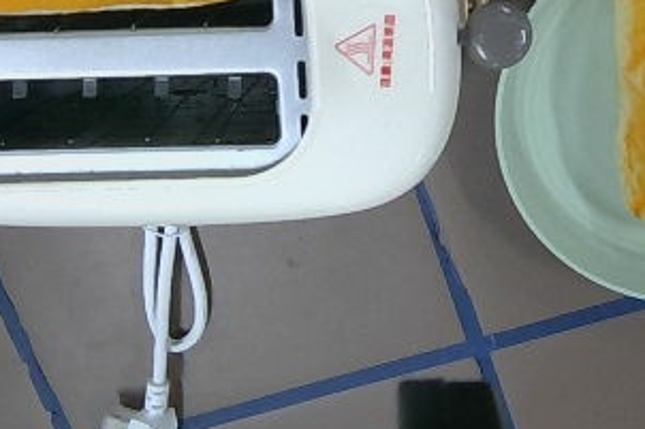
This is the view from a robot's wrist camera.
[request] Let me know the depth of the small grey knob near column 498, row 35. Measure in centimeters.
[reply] about 34.8cm
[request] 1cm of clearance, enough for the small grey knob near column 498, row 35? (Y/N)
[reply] N
